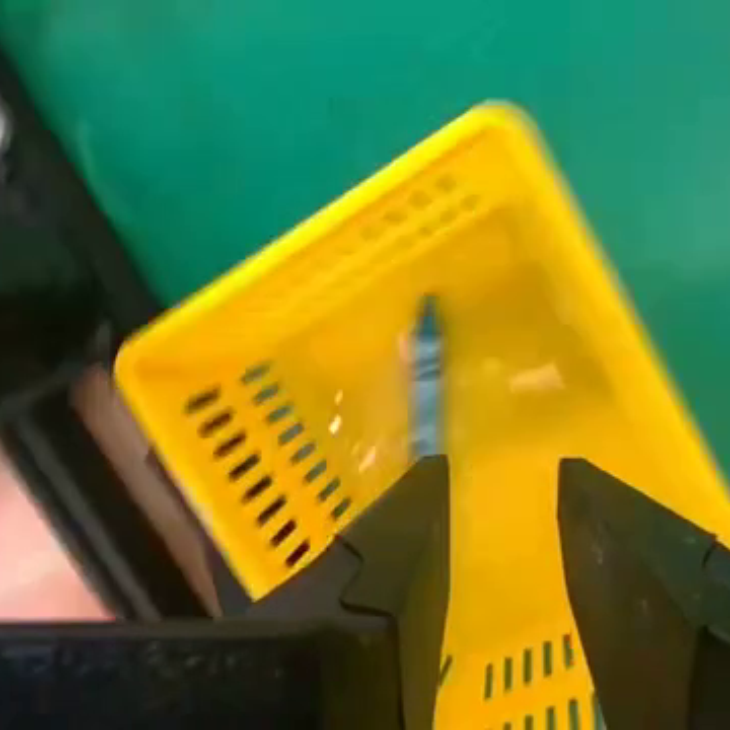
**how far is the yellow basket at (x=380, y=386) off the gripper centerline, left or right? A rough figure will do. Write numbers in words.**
left: three centimetres

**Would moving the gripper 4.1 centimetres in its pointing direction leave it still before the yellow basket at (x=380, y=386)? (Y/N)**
Y

